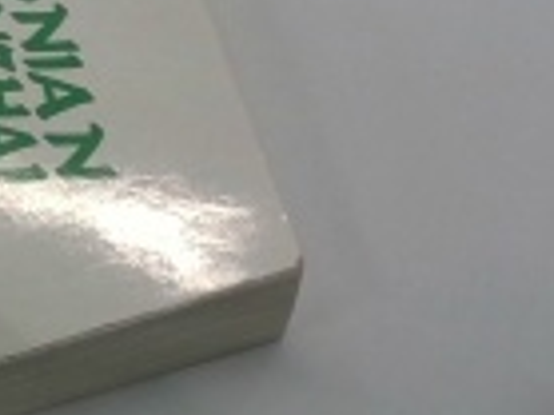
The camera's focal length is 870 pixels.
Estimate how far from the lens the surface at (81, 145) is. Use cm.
roughly 11.0 cm
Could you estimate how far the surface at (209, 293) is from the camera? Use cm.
roughly 10.1 cm
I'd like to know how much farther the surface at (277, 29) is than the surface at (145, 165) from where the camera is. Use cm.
roughly 3.1 cm
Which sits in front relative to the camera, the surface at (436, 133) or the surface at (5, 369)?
the surface at (5, 369)
